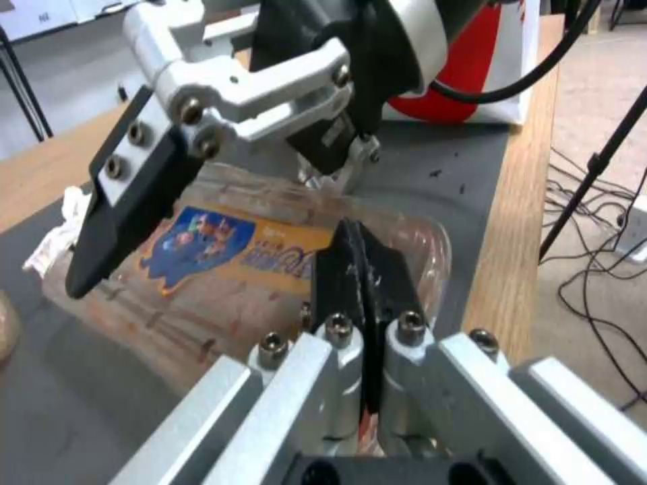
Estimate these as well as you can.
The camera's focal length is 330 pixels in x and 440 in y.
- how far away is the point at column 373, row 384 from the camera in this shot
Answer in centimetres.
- 10.2 cm
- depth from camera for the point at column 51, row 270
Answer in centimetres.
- 20.1 cm
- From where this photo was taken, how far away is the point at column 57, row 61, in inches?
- 88.1 in
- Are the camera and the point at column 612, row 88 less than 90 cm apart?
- no
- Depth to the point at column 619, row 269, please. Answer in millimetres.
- 1128 mm
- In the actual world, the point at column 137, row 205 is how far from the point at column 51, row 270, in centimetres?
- 13.6 cm
